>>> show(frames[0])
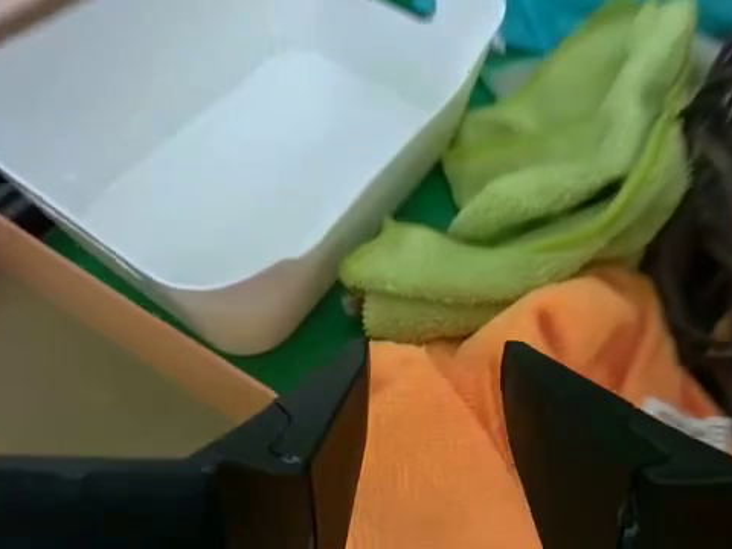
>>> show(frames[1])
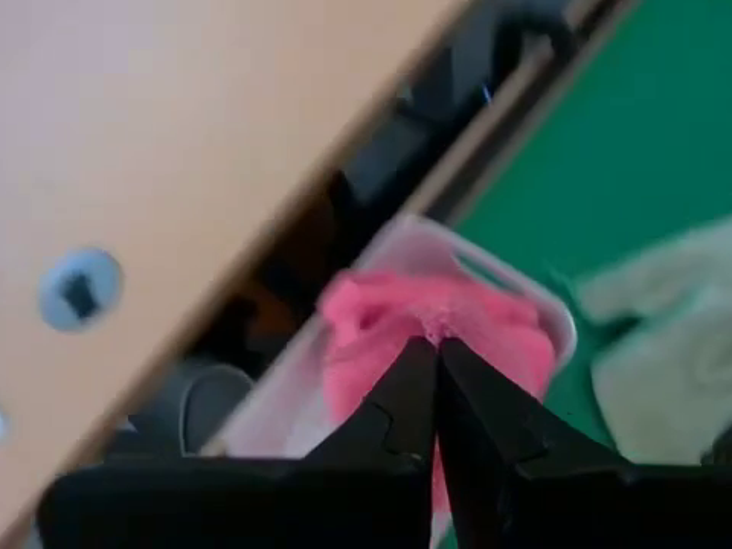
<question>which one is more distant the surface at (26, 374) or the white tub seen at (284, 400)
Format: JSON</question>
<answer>{"result": "surface at (26, 374)"}</answer>
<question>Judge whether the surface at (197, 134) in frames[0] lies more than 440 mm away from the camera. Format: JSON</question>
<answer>{"result": false}</answer>
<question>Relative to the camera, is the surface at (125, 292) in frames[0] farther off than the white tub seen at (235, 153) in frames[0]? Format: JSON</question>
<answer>{"result": false}</answer>
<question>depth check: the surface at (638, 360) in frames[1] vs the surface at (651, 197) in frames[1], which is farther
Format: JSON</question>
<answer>{"result": "surface at (651, 197) in frames[1]"}</answer>
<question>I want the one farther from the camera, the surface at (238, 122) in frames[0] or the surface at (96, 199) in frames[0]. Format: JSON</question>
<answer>{"result": "surface at (238, 122) in frames[0]"}</answer>
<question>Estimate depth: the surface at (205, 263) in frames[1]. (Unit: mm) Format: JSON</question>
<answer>{"result_mm": 442}</answer>
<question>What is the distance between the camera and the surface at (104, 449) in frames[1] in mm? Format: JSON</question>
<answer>{"result_mm": 406}</answer>
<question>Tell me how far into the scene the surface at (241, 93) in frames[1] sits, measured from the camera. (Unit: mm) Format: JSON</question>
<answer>{"result_mm": 503}</answer>
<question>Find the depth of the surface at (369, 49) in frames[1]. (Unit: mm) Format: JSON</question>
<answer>{"result_mm": 490}</answer>
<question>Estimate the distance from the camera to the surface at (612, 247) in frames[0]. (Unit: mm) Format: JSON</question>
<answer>{"result_mm": 159}</answer>
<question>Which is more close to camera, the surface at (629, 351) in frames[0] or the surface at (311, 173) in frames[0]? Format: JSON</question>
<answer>{"result": "surface at (629, 351) in frames[0]"}</answer>
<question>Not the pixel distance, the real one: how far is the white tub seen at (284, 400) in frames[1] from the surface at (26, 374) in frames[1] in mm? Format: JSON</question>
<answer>{"result_mm": 269}</answer>
